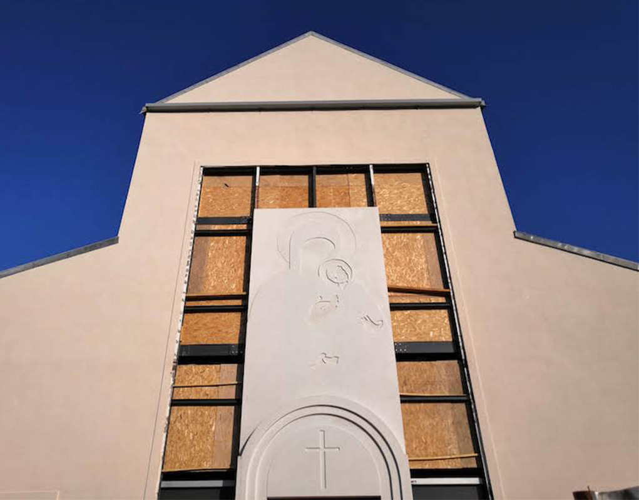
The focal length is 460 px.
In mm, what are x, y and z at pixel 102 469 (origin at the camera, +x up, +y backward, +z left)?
(-2716, -5652, 2682)

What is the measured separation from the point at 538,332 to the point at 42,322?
7.20 metres

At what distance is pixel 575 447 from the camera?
5.75 metres

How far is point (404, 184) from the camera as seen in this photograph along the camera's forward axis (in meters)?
8.31

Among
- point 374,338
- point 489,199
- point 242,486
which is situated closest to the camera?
point 242,486

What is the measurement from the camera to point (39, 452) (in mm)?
5762

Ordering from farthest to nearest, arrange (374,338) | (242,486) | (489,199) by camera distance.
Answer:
(489,199)
(374,338)
(242,486)

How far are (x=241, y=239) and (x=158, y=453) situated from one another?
134 inches

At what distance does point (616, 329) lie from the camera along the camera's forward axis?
6578mm

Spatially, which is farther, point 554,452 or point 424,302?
point 424,302

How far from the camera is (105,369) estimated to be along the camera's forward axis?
631 centimetres

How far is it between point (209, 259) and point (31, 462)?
355cm

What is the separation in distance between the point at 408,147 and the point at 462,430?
16.7 ft

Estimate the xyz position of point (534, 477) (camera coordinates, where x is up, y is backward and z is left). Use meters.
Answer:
(-2.79, -5.59, -2.64)

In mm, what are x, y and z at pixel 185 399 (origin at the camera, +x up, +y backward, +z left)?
(-2042, -6219, 1825)

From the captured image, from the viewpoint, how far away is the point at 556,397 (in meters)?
6.10

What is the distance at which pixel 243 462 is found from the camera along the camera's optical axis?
556 cm

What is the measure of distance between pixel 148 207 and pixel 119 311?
1999mm

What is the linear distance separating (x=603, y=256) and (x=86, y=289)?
26.5ft

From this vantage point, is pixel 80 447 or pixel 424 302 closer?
pixel 80 447

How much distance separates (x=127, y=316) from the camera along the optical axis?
22.1ft

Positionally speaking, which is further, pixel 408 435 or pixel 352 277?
pixel 352 277

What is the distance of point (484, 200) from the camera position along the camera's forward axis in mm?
7945
